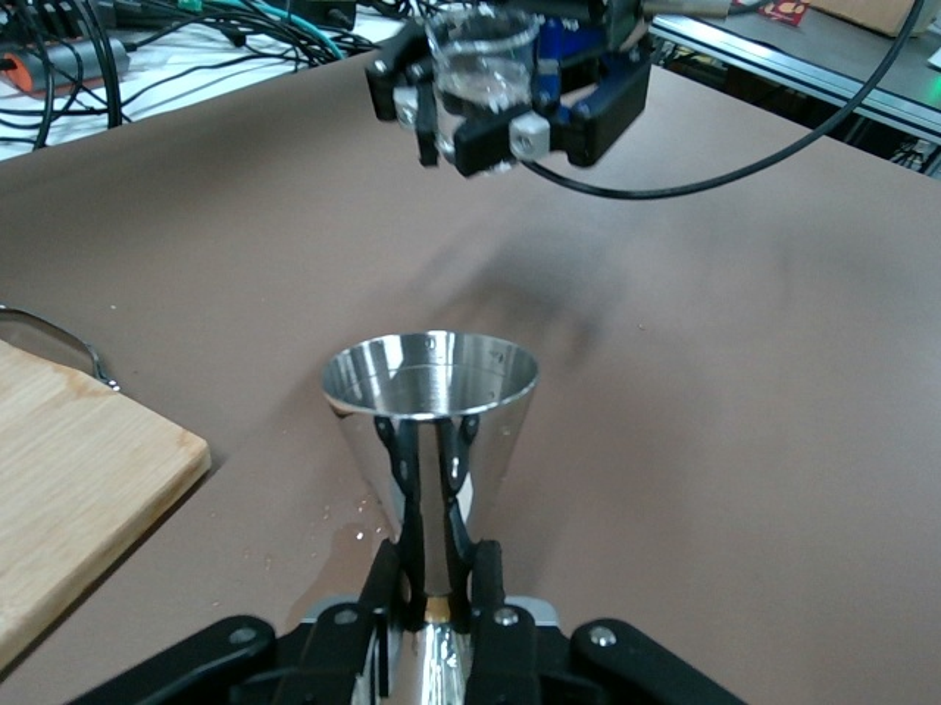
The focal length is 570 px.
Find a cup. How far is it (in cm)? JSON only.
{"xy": [481, 43], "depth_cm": 25.1}
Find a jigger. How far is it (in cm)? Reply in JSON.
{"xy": [422, 470], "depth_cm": 11.4}
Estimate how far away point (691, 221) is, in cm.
59.4
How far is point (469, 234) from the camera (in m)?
0.475
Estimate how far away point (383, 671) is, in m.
0.128
